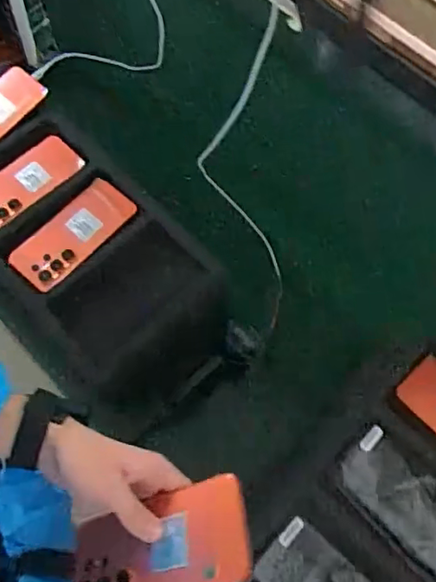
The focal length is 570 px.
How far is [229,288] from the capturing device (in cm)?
77.4

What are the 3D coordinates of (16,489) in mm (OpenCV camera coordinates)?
(-209, 206, 600)

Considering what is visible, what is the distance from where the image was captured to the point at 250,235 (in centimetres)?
79.1

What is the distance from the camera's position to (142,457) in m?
0.483

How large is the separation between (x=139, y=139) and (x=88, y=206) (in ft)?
0.429

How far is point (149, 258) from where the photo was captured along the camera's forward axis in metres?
0.776

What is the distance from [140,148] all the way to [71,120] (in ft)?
0.373

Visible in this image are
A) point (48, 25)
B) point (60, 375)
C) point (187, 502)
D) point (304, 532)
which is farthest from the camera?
point (48, 25)

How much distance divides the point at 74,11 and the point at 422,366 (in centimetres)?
78.4

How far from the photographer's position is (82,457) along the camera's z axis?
0.474 meters

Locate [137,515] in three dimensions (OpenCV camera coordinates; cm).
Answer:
(-6.5, 18.3, 46.9)

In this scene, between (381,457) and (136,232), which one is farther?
(136,232)

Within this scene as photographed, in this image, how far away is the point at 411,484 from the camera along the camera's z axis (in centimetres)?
61.9

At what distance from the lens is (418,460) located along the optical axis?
635mm

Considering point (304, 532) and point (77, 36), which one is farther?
point (77, 36)

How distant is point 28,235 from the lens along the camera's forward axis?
2.530 ft

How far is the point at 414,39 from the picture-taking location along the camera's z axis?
437mm

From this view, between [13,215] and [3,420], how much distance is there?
38.3 centimetres

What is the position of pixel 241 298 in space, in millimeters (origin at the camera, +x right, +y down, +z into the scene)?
(32, 10, 773)

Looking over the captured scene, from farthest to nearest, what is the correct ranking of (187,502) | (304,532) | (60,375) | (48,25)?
(48,25) > (60,375) > (304,532) > (187,502)

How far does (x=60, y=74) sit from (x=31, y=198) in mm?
214

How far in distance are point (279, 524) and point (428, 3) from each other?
503 millimetres
